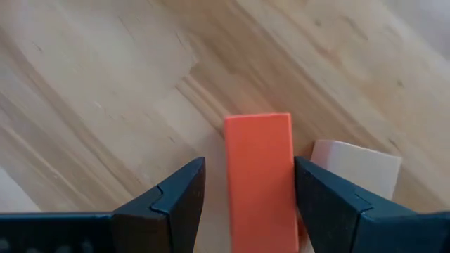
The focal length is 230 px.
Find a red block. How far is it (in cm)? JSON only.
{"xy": [259, 178], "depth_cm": 9.9}
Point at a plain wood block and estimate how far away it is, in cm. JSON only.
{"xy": [358, 172], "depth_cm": 11.0}
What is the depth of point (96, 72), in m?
0.128
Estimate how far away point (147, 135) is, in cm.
12.5
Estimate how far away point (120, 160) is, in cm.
12.5
